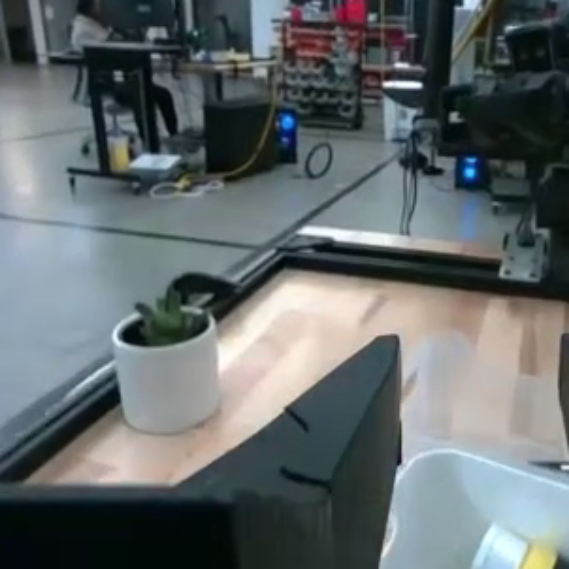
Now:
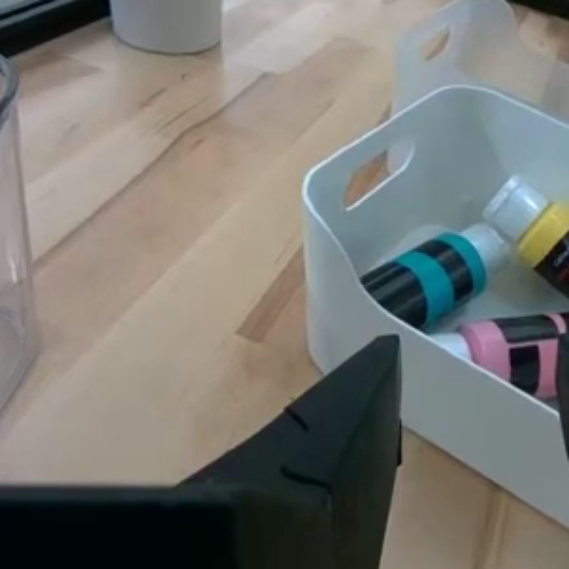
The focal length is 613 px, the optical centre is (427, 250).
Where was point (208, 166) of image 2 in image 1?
hidden
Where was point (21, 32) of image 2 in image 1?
[43, 448]
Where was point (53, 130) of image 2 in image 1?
hidden
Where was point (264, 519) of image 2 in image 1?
on the gripper
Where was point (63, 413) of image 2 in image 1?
out of view
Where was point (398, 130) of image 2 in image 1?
hidden
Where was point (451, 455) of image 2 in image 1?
out of view
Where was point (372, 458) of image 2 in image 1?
on the gripper
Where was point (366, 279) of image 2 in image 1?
out of view
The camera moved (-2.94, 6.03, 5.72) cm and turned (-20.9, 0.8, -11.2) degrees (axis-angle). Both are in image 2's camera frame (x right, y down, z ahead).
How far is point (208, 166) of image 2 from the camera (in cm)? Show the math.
Match in image 1: hidden, so can't triangulate
Depth by eye ≈ 33.5 cm
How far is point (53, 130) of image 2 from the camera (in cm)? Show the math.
Match in image 1: hidden, so can't triangulate
Depth by eye ≈ 33.0 cm
